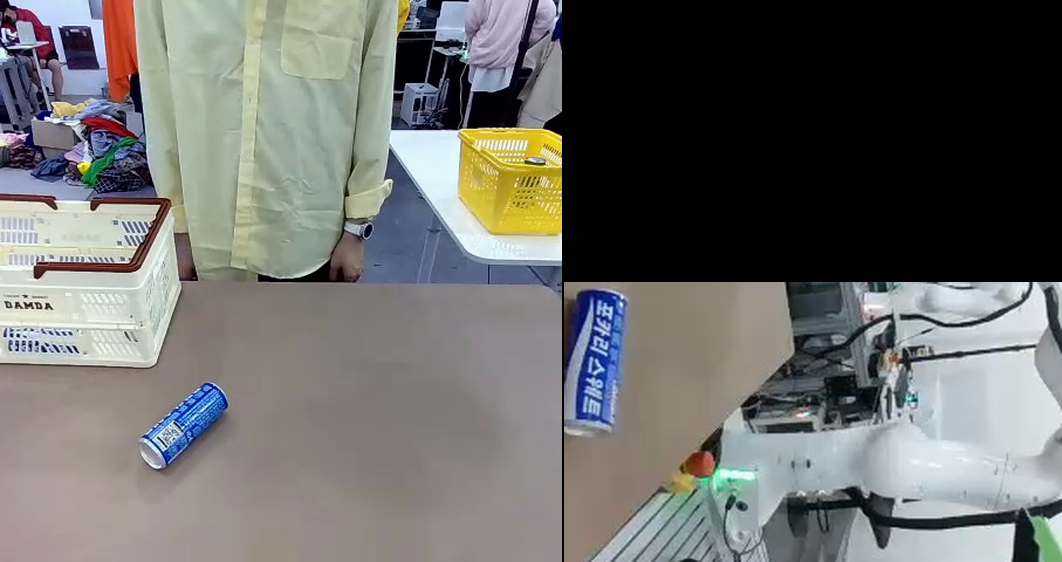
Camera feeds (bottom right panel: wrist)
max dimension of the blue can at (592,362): 13.9 cm
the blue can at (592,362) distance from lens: 55.3 cm
